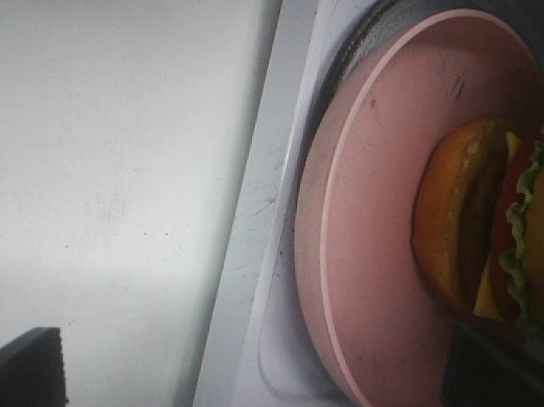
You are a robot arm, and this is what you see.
Query: Quick one: depth of the pink plate near <369, 207>? Reply in plain English.
Result: About 26.9 centimeters from the camera.
Query: How far forward of the tool tip is the burger near <505, 235>, along the tool axis? Reply in plain English.
Result: That'd be 12.1 centimeters.
Query: does the gripper need to shift right to line up with the burger near <505, 235>
Answer yes or no.
Result: yes
Query: How far do I shift left or right to line up with the pink plate near <369, 207>? Reply in plain English.
Result: Roughly 6.2 centimeters right.
